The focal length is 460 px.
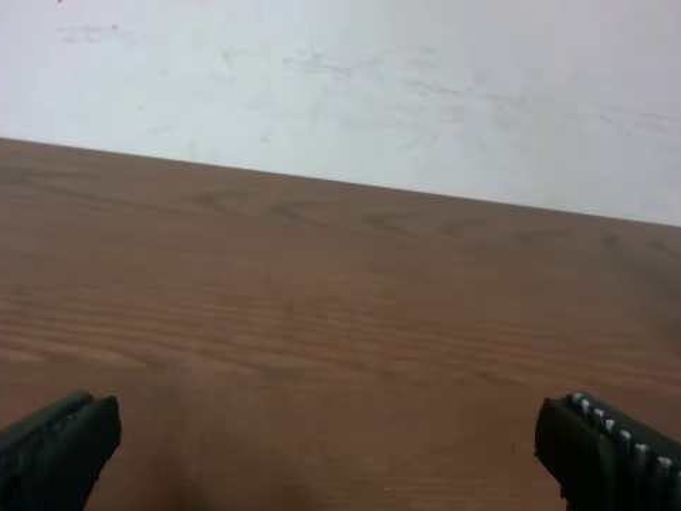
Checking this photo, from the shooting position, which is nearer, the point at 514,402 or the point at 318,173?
the point at 514,402

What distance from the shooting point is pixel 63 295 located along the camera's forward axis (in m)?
0.340

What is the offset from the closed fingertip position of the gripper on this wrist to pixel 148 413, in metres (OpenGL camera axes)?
(-0.112, -0.061, -0.177)

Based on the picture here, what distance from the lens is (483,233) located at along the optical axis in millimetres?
573

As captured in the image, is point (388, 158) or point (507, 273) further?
point (388, 158)

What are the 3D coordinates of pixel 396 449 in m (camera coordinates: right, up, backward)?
(0.035, -0.120, -0.286)

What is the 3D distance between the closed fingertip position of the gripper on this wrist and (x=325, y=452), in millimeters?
198

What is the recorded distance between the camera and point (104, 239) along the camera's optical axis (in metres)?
0.410

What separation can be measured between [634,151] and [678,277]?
19.0 centimetres

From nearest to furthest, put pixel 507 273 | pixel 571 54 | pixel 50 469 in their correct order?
1. pixel 50 469
2. pixel 507 273
3. pixel 571 54

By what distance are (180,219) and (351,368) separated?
9.56 inches

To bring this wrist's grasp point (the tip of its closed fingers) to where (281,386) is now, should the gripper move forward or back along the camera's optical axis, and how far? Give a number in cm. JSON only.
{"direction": "forward", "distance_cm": 21.4}

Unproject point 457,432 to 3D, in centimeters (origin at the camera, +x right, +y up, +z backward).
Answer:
(7.8, -11.7, -30.7)

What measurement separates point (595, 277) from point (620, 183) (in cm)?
22.7

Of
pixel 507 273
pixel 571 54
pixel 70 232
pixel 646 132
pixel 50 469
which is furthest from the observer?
pixel 646 132

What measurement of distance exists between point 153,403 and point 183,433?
30mm

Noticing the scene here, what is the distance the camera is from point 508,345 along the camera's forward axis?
1.299 feet

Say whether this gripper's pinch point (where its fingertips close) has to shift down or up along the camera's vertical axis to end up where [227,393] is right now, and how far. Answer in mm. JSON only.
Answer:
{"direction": "down", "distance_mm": 56}

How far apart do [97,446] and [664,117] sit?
0.767 meters

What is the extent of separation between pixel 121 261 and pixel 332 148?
31.0 centimetres

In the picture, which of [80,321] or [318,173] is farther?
[318,173]

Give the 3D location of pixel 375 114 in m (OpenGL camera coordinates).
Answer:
(0.043, 0.178, -0.582)

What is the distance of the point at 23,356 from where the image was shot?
0.943 ft

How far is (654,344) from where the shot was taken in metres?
0.443

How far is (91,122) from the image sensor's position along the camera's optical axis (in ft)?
1.787

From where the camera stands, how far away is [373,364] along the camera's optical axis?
1.133ft

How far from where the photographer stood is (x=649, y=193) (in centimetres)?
69.5
